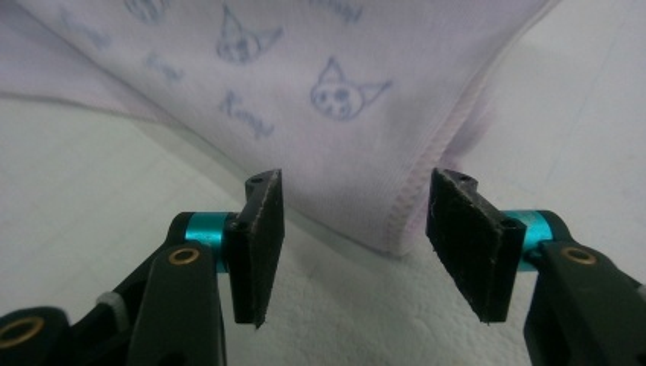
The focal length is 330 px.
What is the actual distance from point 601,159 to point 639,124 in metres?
0.03

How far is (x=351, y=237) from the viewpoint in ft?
0.37

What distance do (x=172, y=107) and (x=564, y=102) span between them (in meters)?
0.18

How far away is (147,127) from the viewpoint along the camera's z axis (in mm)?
148

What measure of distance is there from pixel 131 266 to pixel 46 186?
5.5 centimetres

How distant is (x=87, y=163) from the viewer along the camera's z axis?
0.14 m

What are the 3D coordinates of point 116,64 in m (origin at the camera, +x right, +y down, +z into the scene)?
(-0.096, -0.055, 0.153)

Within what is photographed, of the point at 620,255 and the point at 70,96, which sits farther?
the point at 70,96

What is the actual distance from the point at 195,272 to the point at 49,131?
0.14 meters

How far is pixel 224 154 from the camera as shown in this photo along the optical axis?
0.432 feet

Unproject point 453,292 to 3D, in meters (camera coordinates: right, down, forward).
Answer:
(0.044, 0.037, 0.111)

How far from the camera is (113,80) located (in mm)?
163

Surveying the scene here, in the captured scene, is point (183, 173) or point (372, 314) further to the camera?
point (183, 173)

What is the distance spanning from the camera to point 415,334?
10.4cm

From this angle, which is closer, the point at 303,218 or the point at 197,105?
the point at 303,218

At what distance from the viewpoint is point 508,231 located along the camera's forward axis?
67mm

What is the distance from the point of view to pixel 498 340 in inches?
4.06

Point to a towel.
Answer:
(320,115)
